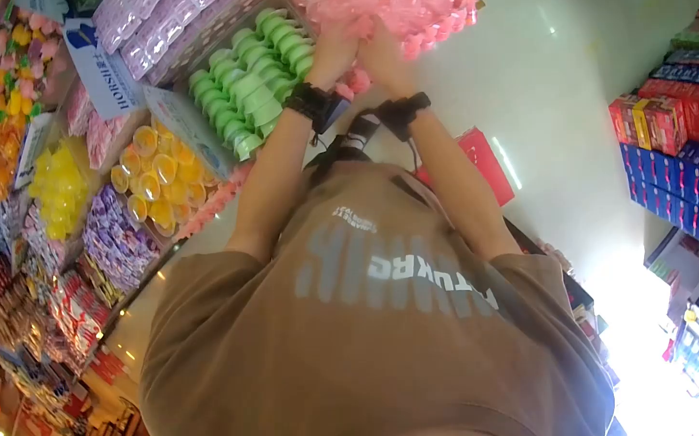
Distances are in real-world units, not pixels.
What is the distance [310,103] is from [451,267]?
27.6 centimetres

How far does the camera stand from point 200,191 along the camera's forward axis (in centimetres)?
62.4

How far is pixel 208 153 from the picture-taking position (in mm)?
525

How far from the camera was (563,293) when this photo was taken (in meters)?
0.26

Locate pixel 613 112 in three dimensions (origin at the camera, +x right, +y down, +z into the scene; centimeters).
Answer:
(167.7, -65.4, 122.5)

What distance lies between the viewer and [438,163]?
36.7cm

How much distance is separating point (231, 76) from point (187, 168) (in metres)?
0.22

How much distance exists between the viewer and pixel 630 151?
1292 millimetres

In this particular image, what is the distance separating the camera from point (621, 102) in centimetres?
119.1

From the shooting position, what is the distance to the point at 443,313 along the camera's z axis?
0.700ft

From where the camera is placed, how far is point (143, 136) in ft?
1.77

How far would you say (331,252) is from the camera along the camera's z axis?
0.27 m

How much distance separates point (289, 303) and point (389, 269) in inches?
3.75

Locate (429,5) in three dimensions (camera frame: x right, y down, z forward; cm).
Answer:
(14.8, -41.6, 45.1)

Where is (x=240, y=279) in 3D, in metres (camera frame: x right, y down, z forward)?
(-0.102, 0.058, 0.260)
